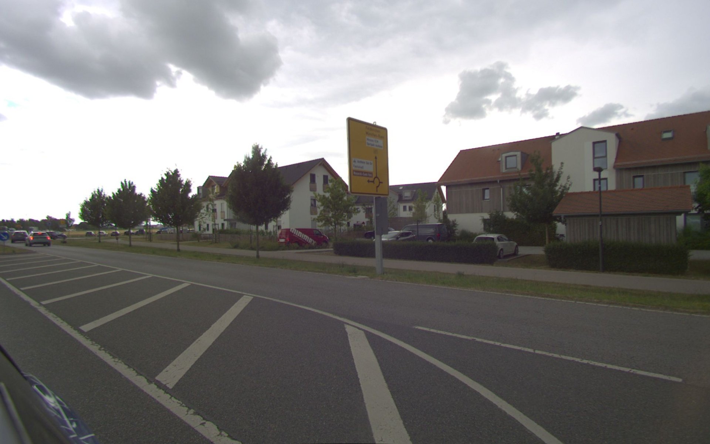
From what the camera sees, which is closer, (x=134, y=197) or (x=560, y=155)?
(x=560, y=155)

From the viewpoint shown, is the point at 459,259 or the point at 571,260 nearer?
the point at 571,260

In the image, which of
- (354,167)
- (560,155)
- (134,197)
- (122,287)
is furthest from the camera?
(134,197)

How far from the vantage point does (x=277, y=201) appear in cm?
2316

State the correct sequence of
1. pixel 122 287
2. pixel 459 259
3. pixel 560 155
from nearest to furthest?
pixel 122 287, pixel 459 259, pixel 560 155

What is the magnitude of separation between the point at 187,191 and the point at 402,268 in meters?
20.9

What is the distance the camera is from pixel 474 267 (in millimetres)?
17831

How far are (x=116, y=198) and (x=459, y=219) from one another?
35511 mm

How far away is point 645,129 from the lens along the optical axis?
30.1 m

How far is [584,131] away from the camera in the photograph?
29.6 meters

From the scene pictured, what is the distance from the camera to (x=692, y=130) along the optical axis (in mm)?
27266

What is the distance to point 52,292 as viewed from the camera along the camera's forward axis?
9.00m

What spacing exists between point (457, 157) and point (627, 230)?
25.8 metres

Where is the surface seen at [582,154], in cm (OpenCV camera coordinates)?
(1875, -518, 2973)

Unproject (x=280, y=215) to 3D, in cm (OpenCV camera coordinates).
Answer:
(-447, -34, 2392)

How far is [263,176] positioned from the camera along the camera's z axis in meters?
22.2

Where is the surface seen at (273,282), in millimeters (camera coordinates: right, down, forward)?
(-2166, 1689, 10484)

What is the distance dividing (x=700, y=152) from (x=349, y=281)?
28.4 metres

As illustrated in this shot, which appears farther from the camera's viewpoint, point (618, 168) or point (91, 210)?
point (91, 210)

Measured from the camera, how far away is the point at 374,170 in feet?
48.1

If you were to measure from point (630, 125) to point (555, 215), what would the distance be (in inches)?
819

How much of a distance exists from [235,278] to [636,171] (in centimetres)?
2993

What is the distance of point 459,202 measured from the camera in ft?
120
